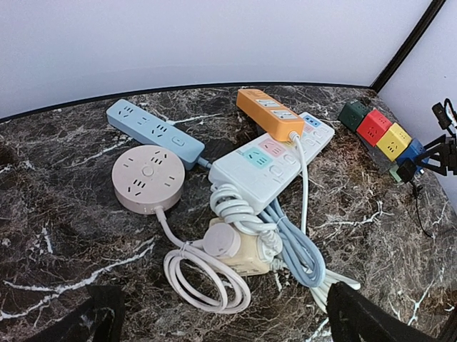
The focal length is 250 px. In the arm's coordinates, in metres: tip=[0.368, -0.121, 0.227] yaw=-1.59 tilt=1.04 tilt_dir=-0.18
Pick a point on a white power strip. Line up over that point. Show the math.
White power strip: at (264, 165)
Where the gripper would land: (182, 312)
Gap right in the picture ≈ 0.086 m
Gap up in the picture ≈ 0.174 m
Picture right, in the arm's axes = (cos(yaw), sin(yaw)) = (cos(-1.59), sin(-1.59)) = (-0.019, -1.000)
Picture up, in the arm's axes = (-sin(yaw), cos(yaw)) = (1.000, -0.019)
Move = gap right × picture right + gap up × picture up = 0.086 × (-0.019, -1.000) + 0.174 × (1.000, -0.019) = (0.172, -0.089) m
New position = tip + move = (0.368, -0.121) + (0.172, -0.089) = (0.540, -0.210) m
Distance to move = √(0.172² + (-0.089)²) = 0.194 m
Lined up to begin with (within 0.02 m)? 0.194 ≥ 0.02, so no
